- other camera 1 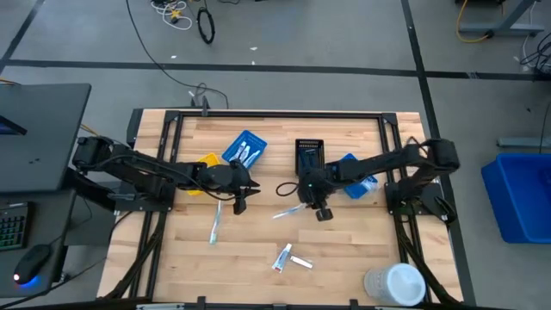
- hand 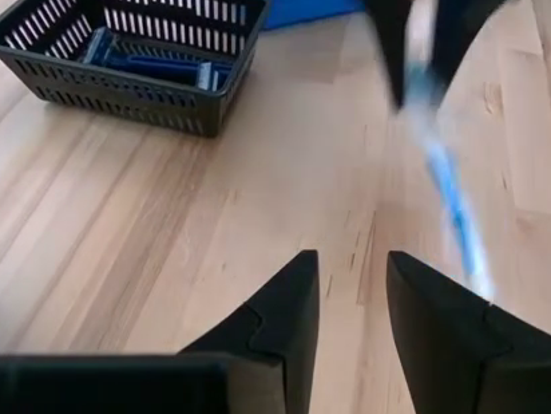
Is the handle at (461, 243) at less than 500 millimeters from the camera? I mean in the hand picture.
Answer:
Yep
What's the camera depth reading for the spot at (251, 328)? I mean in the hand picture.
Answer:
~68 millimeters
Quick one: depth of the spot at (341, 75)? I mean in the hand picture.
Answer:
~345 millimeters
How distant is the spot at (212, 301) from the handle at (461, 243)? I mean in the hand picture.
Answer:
~151 millimeters
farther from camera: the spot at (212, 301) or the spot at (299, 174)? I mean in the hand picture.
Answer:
The spot at (299, 174)
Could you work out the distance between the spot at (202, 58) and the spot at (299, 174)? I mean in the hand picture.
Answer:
~139 millimeters
